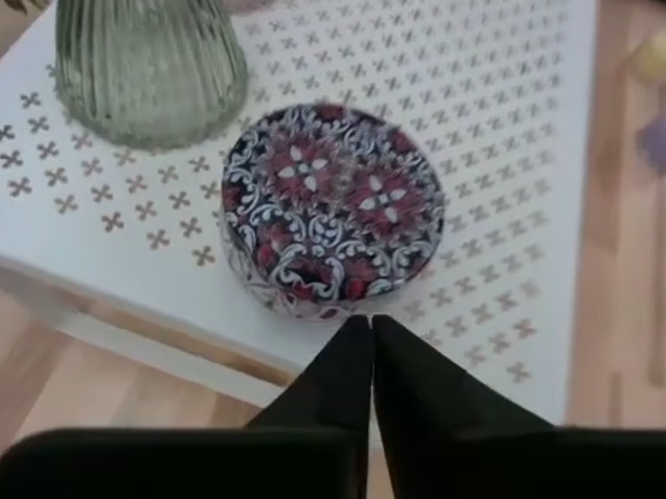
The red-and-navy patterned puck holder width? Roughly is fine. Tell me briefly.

6 centimeters wide.

